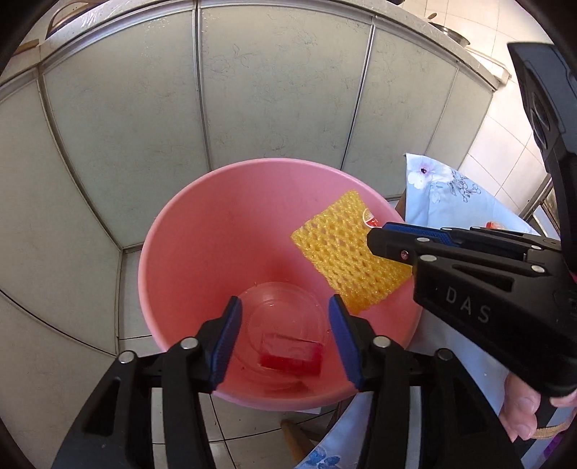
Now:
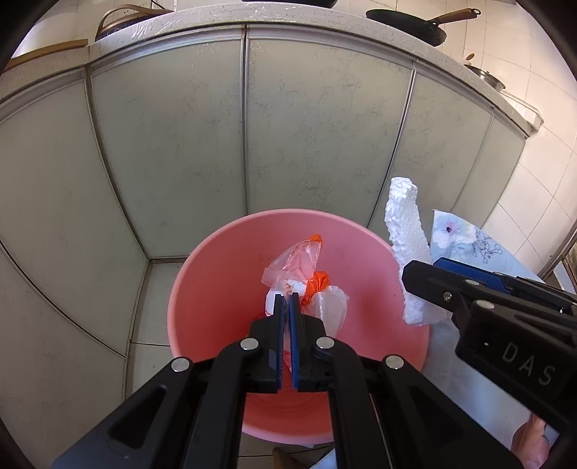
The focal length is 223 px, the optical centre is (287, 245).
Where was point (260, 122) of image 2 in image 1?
[216, 88]
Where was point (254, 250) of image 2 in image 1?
[222, 209]
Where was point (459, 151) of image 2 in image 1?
[425, 102]
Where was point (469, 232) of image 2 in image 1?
[445, 172]
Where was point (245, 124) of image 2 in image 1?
[201, 92]
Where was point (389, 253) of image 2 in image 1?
[365, 191]
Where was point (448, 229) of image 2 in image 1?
[423, 171]
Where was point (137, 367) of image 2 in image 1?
hidden
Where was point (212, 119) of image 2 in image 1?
[167, 92]
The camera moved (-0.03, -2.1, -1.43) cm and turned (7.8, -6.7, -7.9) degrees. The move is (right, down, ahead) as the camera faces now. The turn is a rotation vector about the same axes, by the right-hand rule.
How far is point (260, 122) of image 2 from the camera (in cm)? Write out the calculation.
Same point in image 1: (216, 88)
Lens distortion: too large to triangulate
Estimated depth ≈ 43.9 cm
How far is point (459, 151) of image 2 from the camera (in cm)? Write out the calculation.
Same point in image 1: (425, 102)
Lens distortion: too large to triangulate
Estimated depth ≈ 52.0 cm
